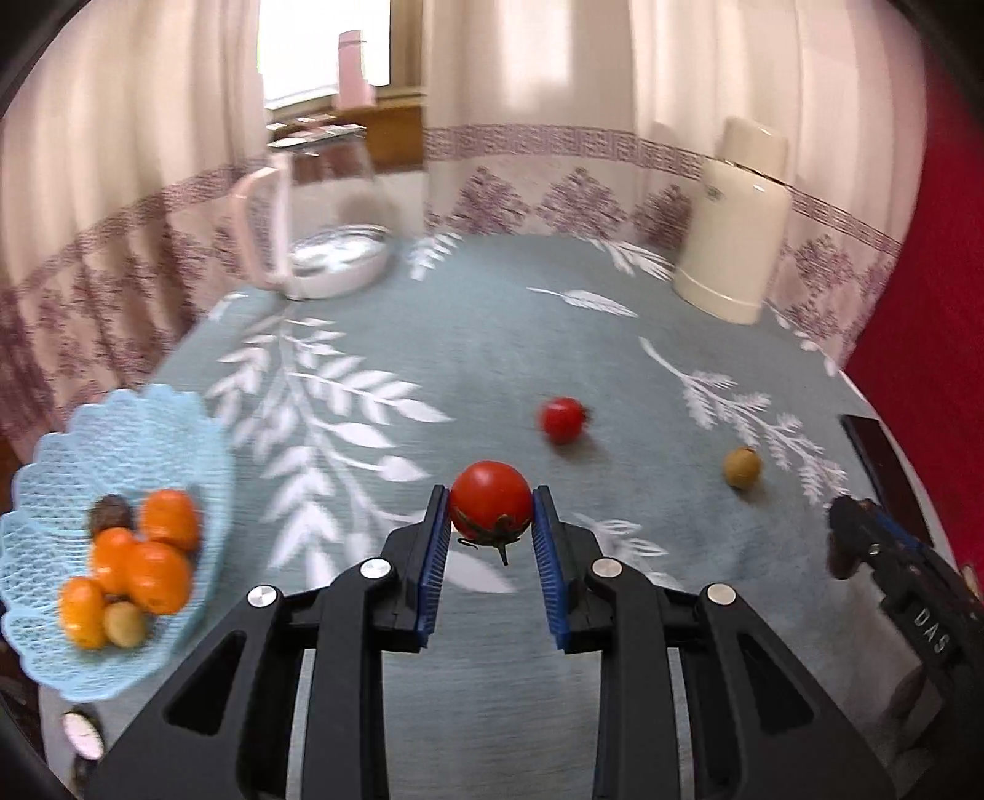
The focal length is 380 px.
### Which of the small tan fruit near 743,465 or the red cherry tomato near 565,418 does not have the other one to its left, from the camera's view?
the red cherry tomato

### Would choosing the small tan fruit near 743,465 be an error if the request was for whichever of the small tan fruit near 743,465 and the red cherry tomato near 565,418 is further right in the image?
no

